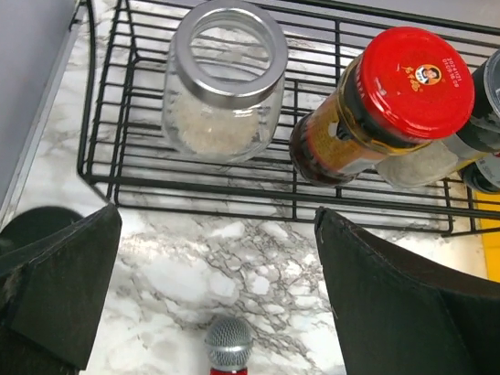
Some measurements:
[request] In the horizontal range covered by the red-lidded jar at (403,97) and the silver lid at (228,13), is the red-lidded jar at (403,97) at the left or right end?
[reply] Right.
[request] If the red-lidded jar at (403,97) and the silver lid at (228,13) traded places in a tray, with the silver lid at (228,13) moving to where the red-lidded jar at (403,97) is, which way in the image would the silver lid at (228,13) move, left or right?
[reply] Right.
